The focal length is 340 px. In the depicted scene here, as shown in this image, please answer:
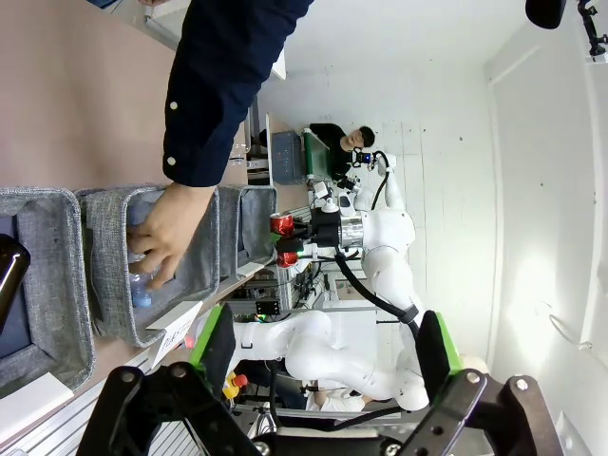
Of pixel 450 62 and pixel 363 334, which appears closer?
pixel 363 334

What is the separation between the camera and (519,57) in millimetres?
2579

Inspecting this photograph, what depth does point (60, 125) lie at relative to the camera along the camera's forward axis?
382mm

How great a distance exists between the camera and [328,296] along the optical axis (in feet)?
10.220

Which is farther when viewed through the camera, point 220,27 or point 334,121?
point 334,121

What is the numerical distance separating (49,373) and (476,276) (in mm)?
4339

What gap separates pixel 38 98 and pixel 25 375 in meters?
0.355

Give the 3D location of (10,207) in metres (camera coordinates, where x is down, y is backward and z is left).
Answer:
(-0.028, -0.283, 0.326)

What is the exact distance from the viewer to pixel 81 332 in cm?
32.9

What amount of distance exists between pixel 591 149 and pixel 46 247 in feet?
9.363

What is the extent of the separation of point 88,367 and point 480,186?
13.656 ft

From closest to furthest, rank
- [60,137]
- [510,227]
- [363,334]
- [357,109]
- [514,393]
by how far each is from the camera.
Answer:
[514,393] → [60,137] → [363,334] → [510,227] → [357,109]

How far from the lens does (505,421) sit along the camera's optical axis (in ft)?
0.273

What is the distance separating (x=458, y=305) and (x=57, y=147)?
4.407m

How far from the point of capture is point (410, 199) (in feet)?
12.980

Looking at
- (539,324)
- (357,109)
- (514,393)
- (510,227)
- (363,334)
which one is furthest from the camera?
(357,109)

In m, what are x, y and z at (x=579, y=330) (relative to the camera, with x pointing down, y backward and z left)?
(0.768, -2.022, -2.184)

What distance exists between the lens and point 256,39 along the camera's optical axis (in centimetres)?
32.0

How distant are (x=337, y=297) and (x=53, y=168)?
2.997 metres

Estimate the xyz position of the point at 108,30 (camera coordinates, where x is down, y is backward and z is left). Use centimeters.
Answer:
(-34.5, -44.9, 33.3)

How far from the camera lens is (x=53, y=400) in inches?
10.33

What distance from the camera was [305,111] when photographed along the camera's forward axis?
405.3cm
